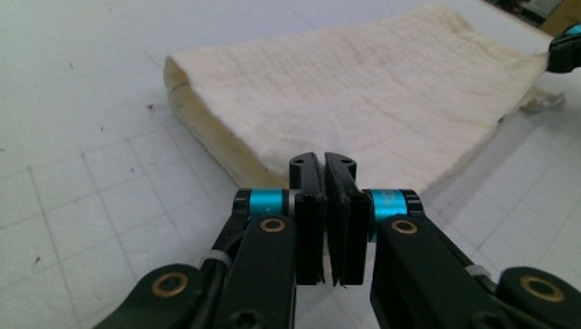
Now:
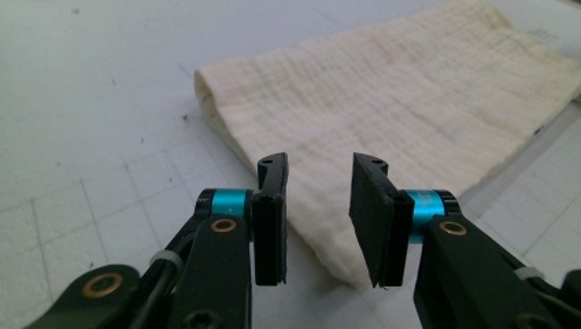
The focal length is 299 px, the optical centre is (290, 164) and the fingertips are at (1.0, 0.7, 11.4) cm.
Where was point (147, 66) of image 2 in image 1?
[109, 52]
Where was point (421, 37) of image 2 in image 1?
[389, 41]
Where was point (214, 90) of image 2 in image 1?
[190, 74]
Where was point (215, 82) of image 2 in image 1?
[191, 67]
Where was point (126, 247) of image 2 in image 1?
[80, 240]
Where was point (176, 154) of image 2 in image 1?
[139, 143]
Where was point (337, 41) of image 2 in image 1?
[311, 38]
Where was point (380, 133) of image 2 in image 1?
[355, 125]
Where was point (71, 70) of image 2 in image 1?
[22, 50]
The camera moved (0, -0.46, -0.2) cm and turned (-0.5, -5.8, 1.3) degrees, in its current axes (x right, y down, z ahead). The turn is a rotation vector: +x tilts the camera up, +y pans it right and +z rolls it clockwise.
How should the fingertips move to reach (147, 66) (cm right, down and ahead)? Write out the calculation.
Match in image 1: (109, 52)
Lens distortion: small
Without the rotation = (109, 52) rotated by (0.5, 5.8, -1.3) degrees = (145, 59)
Disparity in y = 59 - 66 = -7 px, too small to triangulate
Depth: about 20.1 cm
Right of the camera = (x - centre x) * depth / focal length = (147 - 290) * 20.1 / 299 = -9.6 cm
Down from the camera = (y - centre y) * depth / focal length = (66 - 164) * 20.1 / 299 = -6.6 cm
Offset = (right, down, depth) - fingertips = (-9.6, -6.6, 20.1) - (1.0, 0.7, 11.4) = (-10.6, -7.3, 8.7) cm
Between the fingers? no
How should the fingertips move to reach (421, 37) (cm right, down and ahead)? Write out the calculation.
Match in image 1: (389, 41)
Lens distortion: small
Without the rotation = (389, 41) rotated by (0.5, 5.8, -1.3) degrees = (421, 30)
Disparity in y = 30 - 37 = -7 px, too small to triangulate
Depth: about 24.5 cm
Right of the camera = (x - centre x) * depth / focal length = (421 - 290) * 24.5 / 299 = 10.7 cm
Down from the camera = (y - centre y) * depth / focal length = (37 - 164) * 24.5 / 299 = -10.4 cm
Offset = (right, down, depth) - fingertips = (10.7, -10.4, 24.5) - (1.0, 0.7, 11.4) = (9.7, -11.1, 13.1) cm
Between the fingers? no
